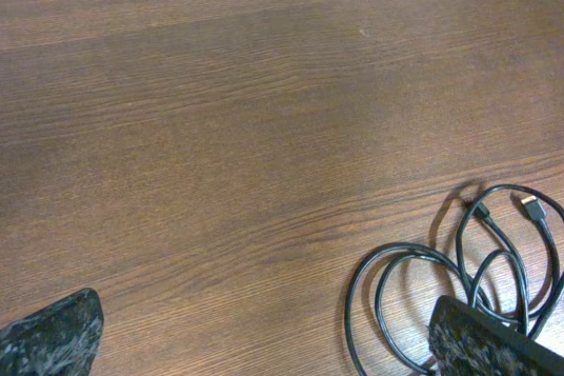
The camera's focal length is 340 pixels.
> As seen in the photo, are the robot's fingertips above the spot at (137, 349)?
Yes.
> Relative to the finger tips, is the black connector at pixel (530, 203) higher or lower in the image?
Higher.
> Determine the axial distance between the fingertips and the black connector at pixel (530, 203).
10.0 inches.
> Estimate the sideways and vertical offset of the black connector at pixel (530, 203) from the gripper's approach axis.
Right: 11.0 inches / down: 4.0 inches.
